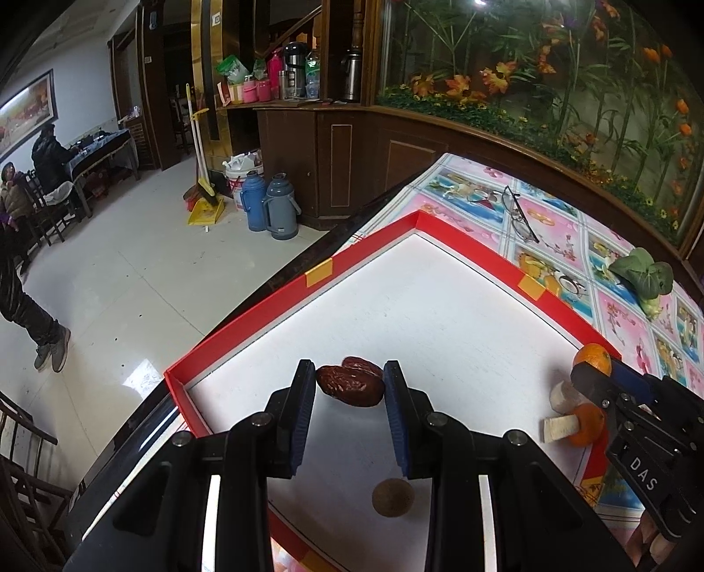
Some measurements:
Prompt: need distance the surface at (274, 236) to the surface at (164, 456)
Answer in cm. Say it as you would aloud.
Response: one hundred fifty-two centimetres

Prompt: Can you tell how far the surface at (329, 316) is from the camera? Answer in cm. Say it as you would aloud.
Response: nineteen centimetres

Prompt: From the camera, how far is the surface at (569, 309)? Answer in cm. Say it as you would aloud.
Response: eighteen centimetres

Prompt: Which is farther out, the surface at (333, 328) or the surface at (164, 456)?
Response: the surface at (333, 328)

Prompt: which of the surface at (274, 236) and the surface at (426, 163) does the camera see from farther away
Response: the surface at (274, 236)

